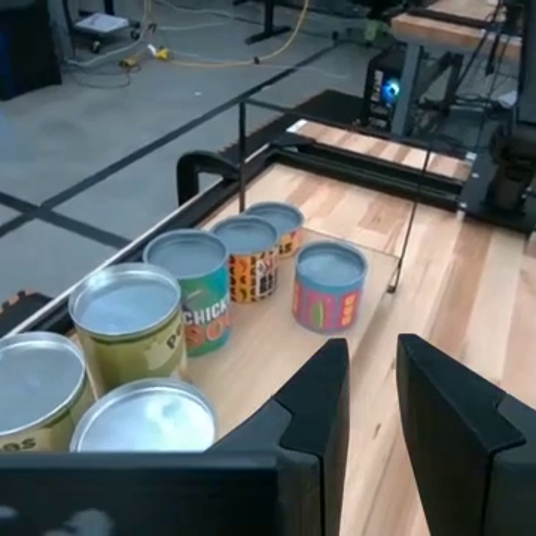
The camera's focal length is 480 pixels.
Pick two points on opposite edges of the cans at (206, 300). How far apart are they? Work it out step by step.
Physical size ~ 10.3 cm
Edge pixels: (174, 230), (225, 342)
Apparent size = sqrt((225 - 174)**2 + (342 - 230)**2) = 123 px
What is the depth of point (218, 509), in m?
0.04
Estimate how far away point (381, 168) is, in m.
0.79
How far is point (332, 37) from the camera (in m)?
5.00
